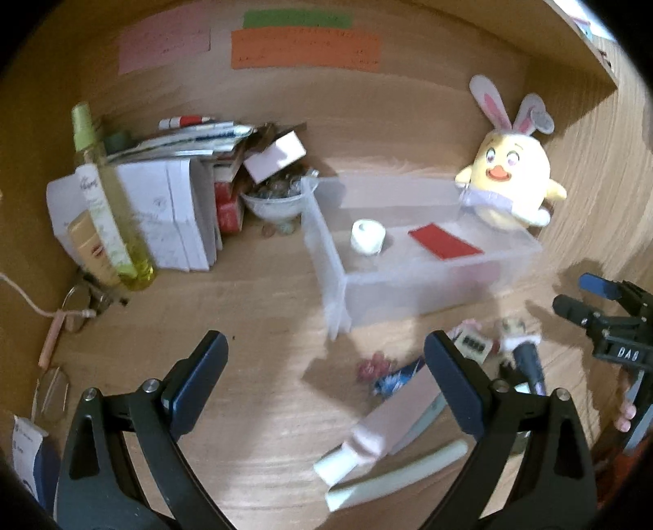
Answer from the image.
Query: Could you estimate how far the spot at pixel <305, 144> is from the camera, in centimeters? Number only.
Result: 34.5
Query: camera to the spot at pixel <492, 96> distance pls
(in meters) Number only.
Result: 0.282
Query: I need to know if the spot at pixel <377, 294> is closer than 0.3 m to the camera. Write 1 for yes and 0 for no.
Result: 1
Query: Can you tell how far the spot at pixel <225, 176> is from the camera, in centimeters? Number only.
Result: 25.0
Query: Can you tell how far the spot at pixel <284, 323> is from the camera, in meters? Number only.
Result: 0.225
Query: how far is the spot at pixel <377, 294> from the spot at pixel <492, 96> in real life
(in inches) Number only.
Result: 15.9
